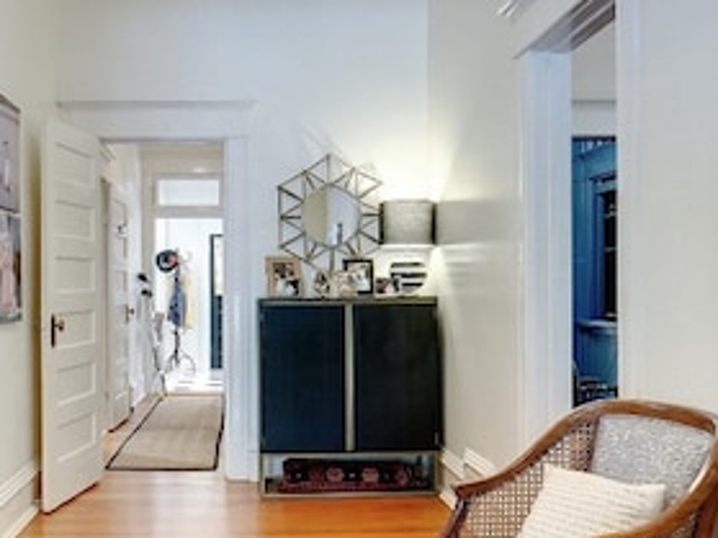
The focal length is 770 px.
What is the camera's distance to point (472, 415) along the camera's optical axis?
3976 millimetres

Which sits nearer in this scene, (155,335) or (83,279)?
(83,279)

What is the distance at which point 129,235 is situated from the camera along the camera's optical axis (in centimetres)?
775

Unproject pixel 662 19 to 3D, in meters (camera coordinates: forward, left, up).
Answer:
(2.37, -0.85, 0.71)

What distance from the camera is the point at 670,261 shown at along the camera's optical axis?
2.31 meters

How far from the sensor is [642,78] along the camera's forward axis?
246cm

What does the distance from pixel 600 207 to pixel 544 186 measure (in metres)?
2.93

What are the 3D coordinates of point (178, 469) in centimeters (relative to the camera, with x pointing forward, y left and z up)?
(494, 120, -133)

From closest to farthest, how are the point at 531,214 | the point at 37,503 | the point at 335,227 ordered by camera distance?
the point at 531,214 < the point at 37,503 < the point at 335,227

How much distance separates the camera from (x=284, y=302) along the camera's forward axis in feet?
14.5

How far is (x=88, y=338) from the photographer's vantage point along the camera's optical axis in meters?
4.42

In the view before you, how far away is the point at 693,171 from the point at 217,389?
7.79m

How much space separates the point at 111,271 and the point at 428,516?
3764mm

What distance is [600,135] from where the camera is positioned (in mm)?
5874

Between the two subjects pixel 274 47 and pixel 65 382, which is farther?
pixel 274 47

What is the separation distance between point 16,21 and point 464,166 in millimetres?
2443

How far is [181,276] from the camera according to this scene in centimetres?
1052

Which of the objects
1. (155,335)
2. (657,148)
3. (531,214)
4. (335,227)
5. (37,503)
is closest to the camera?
(657,148)

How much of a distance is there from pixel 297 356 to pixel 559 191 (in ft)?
6.02

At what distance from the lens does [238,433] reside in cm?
473

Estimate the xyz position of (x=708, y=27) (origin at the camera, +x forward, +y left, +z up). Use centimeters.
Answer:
(215, -88, 62)

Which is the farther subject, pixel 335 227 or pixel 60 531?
pixel 335 227

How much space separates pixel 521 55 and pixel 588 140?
9.10ft
